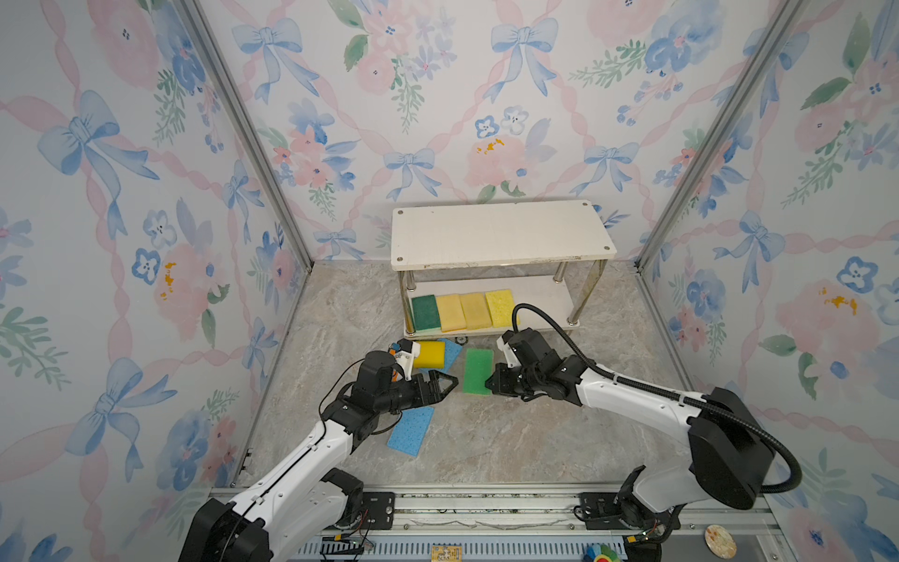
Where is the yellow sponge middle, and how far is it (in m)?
(476, 315), 0.990 m
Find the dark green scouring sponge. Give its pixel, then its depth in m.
(424, 309), 0.999 m
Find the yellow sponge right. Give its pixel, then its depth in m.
(453, 317), 0.984 m
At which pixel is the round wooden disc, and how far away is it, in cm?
(719, 541), 71.8 cm
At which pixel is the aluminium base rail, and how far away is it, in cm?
(453, 525), 74.3 cm
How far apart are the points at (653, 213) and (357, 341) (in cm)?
100.6
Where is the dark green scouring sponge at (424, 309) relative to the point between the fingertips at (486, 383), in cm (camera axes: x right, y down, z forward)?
-16.3, -17.7, 15.0
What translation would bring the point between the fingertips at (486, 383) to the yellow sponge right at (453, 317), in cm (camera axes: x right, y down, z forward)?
-8.3, -15.5, 13.5
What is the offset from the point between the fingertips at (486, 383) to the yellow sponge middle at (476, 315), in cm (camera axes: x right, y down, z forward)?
-1.5, -15.8, 14.0
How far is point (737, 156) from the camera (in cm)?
86.5
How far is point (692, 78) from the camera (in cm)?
81.9
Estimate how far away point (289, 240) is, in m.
1.143
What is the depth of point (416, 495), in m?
0.786
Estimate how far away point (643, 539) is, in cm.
72.6
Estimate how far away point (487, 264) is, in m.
0.762
